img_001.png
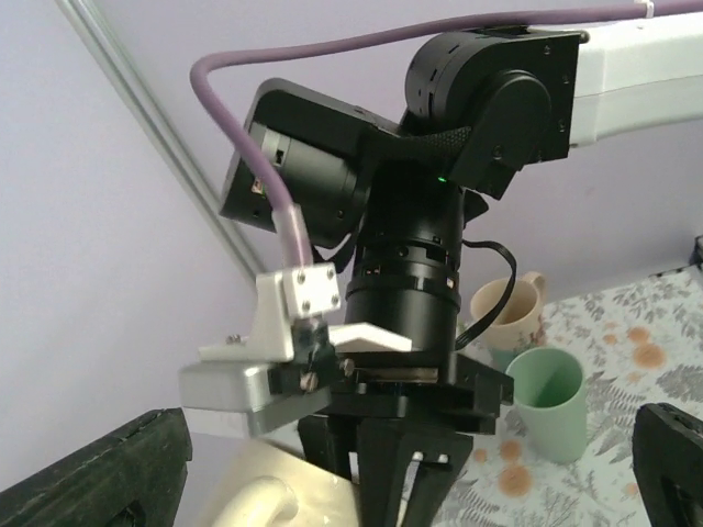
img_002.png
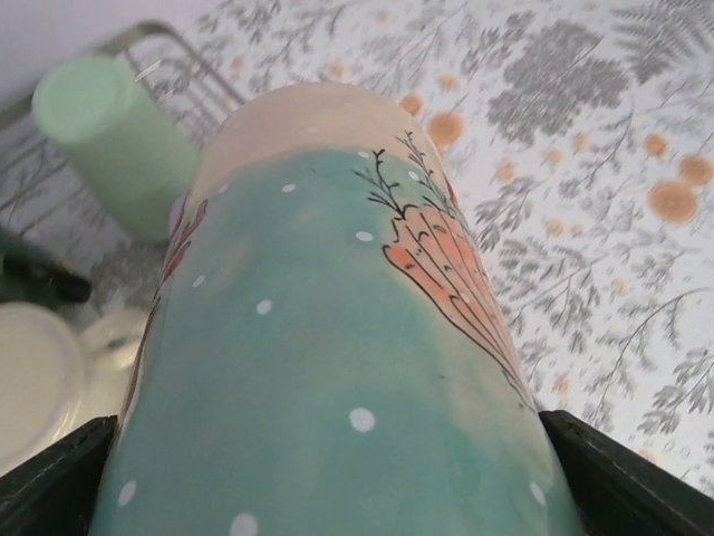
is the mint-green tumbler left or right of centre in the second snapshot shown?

left

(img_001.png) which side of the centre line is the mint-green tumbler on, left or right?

right

